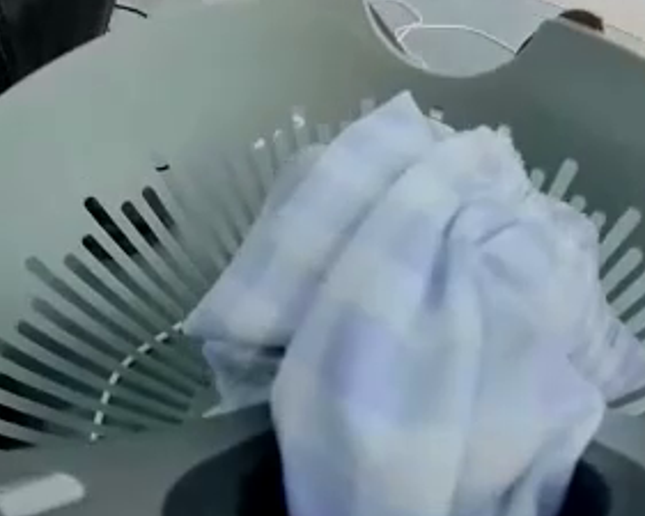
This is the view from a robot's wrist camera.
In this image, the depth of the point at <313, 19> is roughly 0.149 m.
From the look of it, the point at <494, 95> is 0.151 m from the camera.
The z-distance from the camera to the point at <632, 152> is 0.105 m.
As the crow flies, the point at <494, 95> to the point at <457, 58> is 0.646 m.
Straight-line distance, the point at <632, 152> to the point at <462, 14>: 0.997 m.
From the viewpoint, the point at <457, 58> is farther than the point at <288, 143> by approximately 0.448 m.
Of the two, the point at <290, 95> and the point at <462, 14>, the one nearest the camera is the point at <290, 95>.
